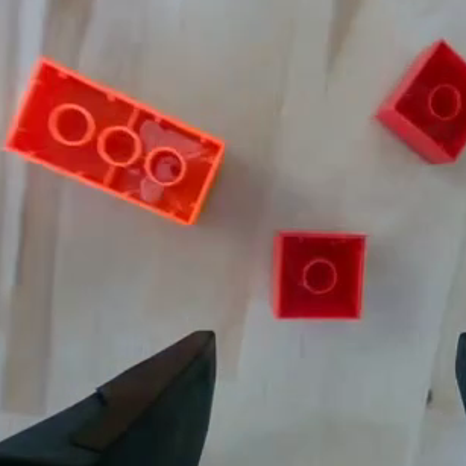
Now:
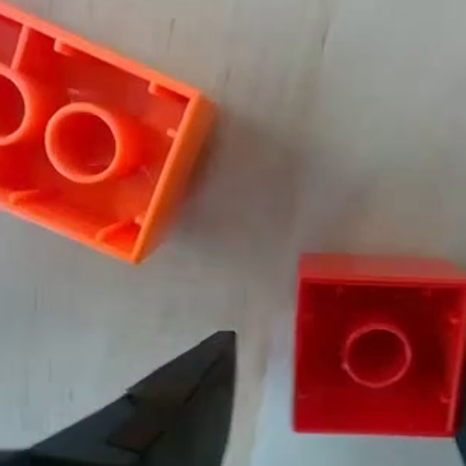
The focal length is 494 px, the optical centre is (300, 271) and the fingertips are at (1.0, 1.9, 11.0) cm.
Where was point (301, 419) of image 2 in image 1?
[282, 311]
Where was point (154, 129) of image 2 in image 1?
[200, 160]
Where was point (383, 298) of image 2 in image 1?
[321, 245]
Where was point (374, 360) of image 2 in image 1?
[318, 280]
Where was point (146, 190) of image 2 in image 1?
[195, 190]
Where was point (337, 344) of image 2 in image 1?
[299, 270]
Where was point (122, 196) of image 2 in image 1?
[178, 196]
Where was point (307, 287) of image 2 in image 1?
[283, 239]
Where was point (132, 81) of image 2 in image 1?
[189, 137]
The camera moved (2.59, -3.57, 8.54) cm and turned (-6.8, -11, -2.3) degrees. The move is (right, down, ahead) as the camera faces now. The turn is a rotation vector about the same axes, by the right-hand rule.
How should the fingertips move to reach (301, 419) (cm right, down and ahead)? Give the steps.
Same point in image 1: (282, 311)
Lens distortion: small
With the camera's turn undone = (282, 311) rotated by (6.8, 11, 2.3) degrees = (377, 253)
Shift in y = 253 - 419 = -166 px
Pixels from centre = 253 - 271 = -18 px
Depth = (focal length · move down - pixels from centre · move ahead) / shift = (494 · (-3.57) - (-18) · 8.54) / (-166) = (-1763.58 - (-153.72)) / (-166) = -1609.86 / (-166) = 9.7 cm
Right of the camera = (x - centre x) · depth / focal length = (301 - 300) · 9.7 / 494 = 0.0 cm
Down from the camera = (y - centre y) · depth / focal length = (419 - 271) · 9.7 / 494 = 2.9 cm
Offset = (right, down, depth) - fingertips = (0.0, 2.9, 9.7) - (1.0, 1.9, 11.0) = (-1.0, 1.0, -1.3) cm
Would the fingertips close on that exact spot? yes
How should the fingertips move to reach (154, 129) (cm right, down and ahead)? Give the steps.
Same point in image 1: (200, 160)
Lens distortion: small
With the camera's turn undone = (200, 160) rotated by (6.8, 11, 2.3) degrees = (300, 97)
Shift in x = 300 - 154 = 146 px
Pixels from centre = 300 - 300 = 0 px
Depth = (focal length · move right - pixels from centre · move ahead) / shift = (494 · 2.59 - 0 · 8.54) / 146 = (1279.46 - 0) / 146 = 1279.46 / 146 = 8.8 cm
Right of the camera = (x - centre x) · depth / focal length = (154 - 300) · 8.8 / 494 = -2.6 cm
Down from the camera = (y - centre y) · depth / focal length = (129 - 271) · 8.8 / 494 = -2.5 cm
Offset = (right, down, depth) - fingertips = (-2.6, -2.5, 8.8) - (1.0, 1.9, 11.0) = (-3.6, -4.4, -2.2) cm
Would the fingertips close on that exact spot? no
